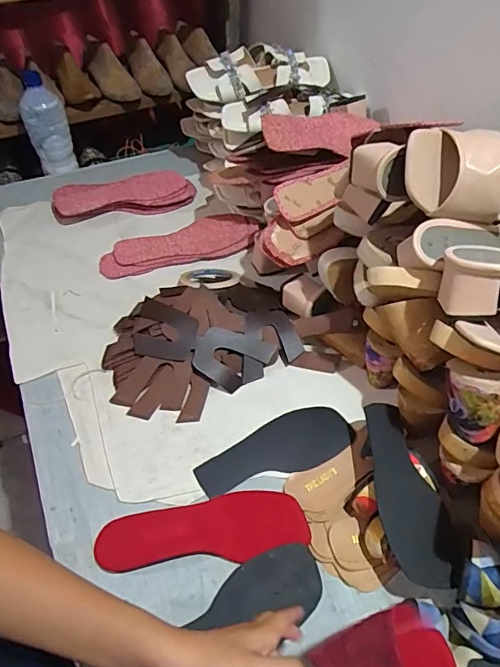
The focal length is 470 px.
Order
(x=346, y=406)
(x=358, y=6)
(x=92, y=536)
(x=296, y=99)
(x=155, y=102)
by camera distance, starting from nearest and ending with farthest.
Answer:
1. (x=92, y=536)
2. (x=346, y=406)
3. (x=296, y=99)
4. (x=358, y=6)
5. (x=155, y=102)

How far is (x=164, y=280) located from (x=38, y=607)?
54.3cm

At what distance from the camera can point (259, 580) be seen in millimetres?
525

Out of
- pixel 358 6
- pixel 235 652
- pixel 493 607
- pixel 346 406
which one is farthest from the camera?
pixel 358 6

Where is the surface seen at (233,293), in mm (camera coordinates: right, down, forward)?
(-27, -64, 755)

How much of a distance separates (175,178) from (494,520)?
0.796m

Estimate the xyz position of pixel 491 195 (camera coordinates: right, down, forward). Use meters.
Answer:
(0.246, -0.141, 0.484)

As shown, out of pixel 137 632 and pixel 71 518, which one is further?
pixel 71 518

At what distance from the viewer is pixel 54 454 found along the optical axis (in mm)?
623

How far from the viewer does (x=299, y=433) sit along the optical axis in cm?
63.9

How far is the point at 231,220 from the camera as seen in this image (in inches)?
35.38

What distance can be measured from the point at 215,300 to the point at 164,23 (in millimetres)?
1084

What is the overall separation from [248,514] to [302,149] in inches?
20.98

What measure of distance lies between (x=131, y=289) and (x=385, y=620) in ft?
2.010

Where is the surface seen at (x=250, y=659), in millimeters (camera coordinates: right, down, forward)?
(0, 235, 342)

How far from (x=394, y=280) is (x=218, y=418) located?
0.296m

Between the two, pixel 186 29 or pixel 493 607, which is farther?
pixel 186 29

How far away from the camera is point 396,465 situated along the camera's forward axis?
0.561 m

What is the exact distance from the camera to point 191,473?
0.603 meters

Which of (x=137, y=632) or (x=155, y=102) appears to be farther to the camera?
(x=155, y=102)

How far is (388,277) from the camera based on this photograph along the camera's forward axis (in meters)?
0.529

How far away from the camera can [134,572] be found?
53.1 cm

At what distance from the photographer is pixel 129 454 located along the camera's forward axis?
2.034 feet
